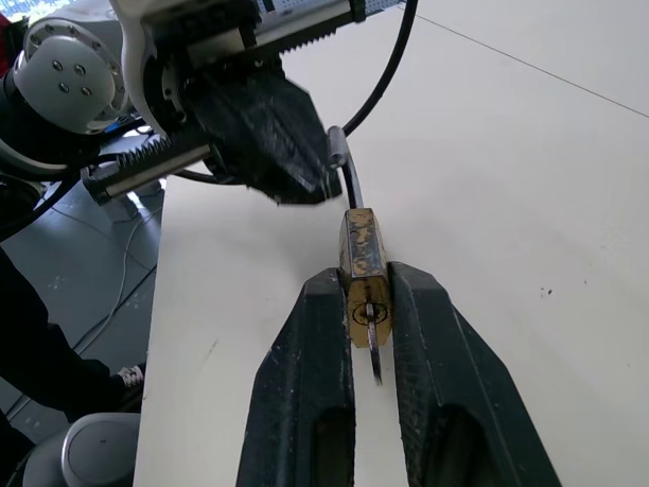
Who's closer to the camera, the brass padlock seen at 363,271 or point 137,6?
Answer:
brass padlock seen at 363,271
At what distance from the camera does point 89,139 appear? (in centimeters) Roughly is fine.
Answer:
24
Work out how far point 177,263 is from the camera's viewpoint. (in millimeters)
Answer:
305
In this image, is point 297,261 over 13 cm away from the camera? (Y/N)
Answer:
Y.
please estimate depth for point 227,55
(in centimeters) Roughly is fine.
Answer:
14
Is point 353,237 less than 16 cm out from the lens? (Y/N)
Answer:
Y.
